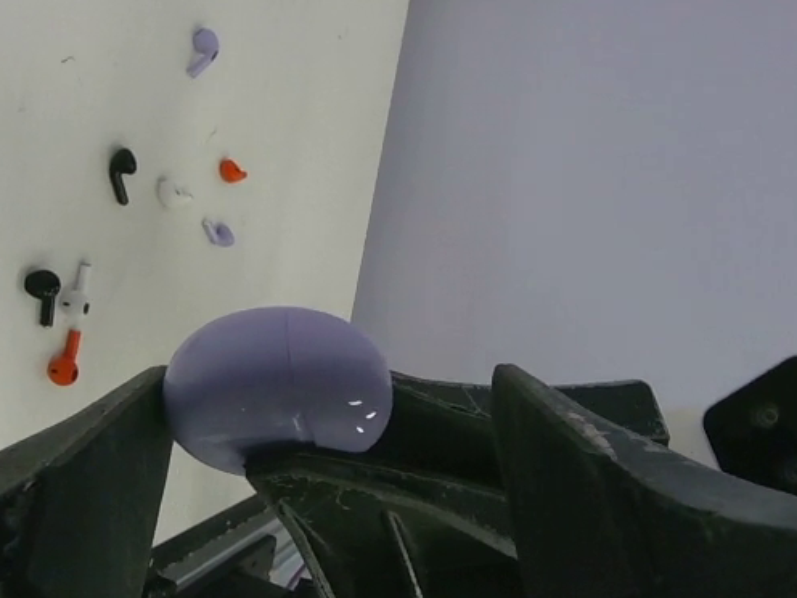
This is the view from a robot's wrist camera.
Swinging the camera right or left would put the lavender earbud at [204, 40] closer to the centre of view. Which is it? Left.
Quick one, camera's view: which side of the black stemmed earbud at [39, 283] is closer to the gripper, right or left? Right.
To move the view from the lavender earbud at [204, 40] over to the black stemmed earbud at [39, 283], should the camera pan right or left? Left.
